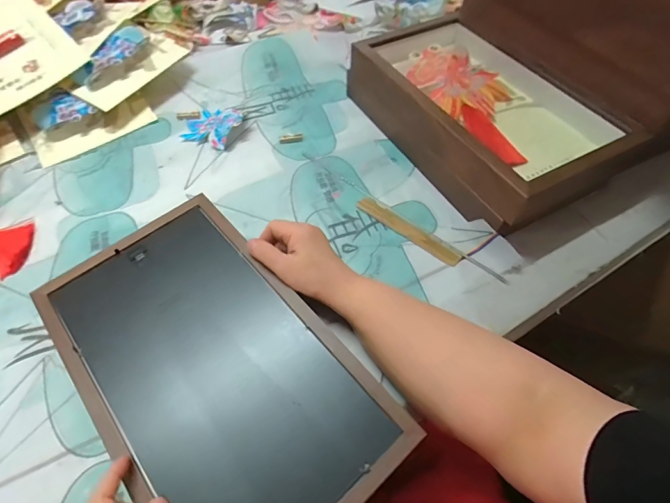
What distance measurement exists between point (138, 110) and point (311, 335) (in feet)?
1.603

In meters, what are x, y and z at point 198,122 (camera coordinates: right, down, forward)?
(-0.215, -0.203, 0.605)

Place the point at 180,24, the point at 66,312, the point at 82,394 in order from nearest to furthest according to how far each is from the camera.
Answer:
the point at 82,394
the point at 66,312
the point at 180,24

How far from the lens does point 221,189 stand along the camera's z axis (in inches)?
20.66

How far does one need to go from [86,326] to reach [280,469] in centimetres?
22.8

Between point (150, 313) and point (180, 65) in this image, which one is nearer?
point (150, 313)

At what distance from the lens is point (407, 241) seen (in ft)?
1.533

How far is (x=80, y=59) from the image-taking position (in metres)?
0.598

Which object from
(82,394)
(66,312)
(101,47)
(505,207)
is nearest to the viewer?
(82,394)

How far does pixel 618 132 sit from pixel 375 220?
30.4 centimetres

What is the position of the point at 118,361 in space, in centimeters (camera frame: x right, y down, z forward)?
(-19.9, 10.1, 35.1)

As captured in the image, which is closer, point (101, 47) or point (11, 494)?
point (11, 494)

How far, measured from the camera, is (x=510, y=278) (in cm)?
44.5

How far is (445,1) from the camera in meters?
0.845

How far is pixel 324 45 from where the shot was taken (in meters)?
0.707

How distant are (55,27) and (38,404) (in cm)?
56.6

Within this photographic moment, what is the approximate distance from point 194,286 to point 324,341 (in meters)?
0.149

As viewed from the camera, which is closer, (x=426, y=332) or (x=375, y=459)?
(x=375, y=459)

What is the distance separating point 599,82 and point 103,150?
69.6cm

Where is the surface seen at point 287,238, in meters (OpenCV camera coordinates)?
(-0.048, -0.013, 0.395)

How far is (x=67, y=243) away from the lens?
1.557ft

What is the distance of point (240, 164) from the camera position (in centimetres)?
55.0

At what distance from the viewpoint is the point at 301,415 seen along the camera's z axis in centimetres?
32.2
